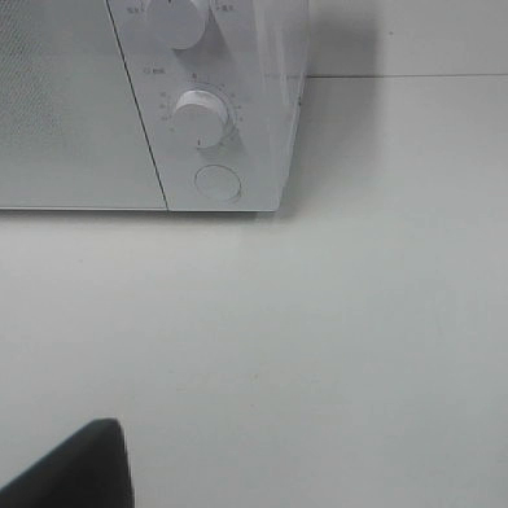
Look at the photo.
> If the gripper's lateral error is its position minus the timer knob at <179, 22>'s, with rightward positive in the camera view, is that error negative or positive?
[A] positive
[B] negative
A
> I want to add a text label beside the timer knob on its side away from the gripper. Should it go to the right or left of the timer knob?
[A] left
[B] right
A
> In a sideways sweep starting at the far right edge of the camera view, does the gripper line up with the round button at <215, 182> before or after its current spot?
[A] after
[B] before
A
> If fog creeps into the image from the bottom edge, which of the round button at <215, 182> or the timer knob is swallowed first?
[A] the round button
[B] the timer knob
A
